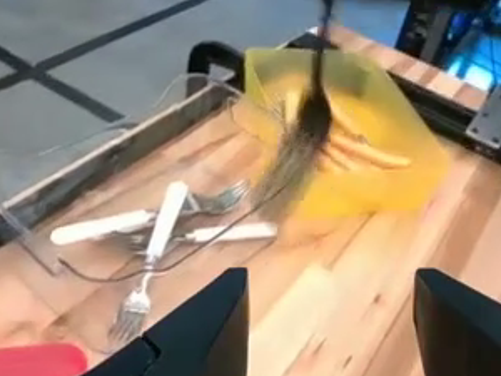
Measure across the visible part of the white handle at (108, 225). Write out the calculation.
Actual size ~ 9.7 cm
Edge pixels: (50, 239), (154, 215)
Size in pixels = sqrt((154 - 50)**2 + (239 - 215)**2) = 107 px
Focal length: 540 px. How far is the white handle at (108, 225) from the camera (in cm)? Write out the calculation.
Distance = focal length * actual size / size in pixels = 540 * 9.7 / 107 = 49.0 cm
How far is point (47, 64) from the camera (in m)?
2.223
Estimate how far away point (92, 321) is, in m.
0.447
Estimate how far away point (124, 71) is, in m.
2.298
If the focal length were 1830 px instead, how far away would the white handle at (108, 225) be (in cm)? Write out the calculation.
Distance = focal length * actual size / size in pixels = 1830 * 9.7 / 107 = 165.9 cm
